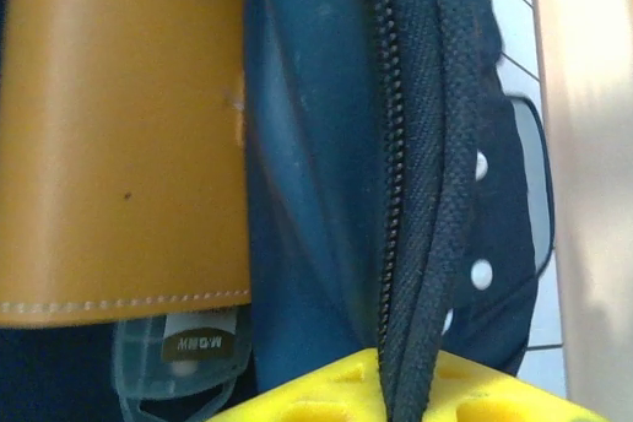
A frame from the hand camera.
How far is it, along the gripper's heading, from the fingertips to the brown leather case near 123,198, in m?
0.029 m
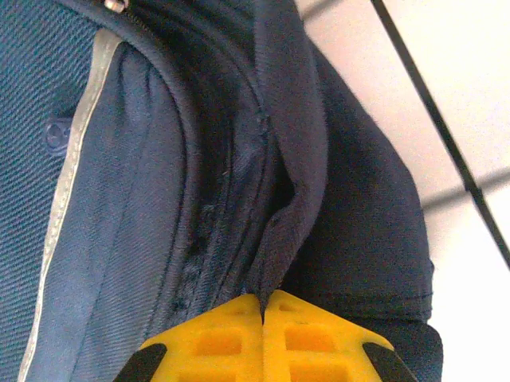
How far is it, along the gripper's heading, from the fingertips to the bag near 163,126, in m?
0.058 m
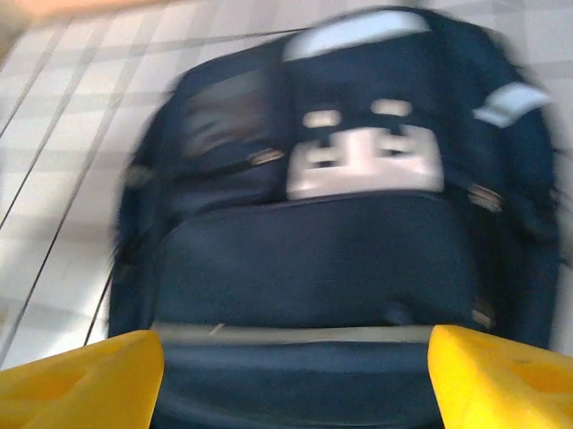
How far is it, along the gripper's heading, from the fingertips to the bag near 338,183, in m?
0.204 m
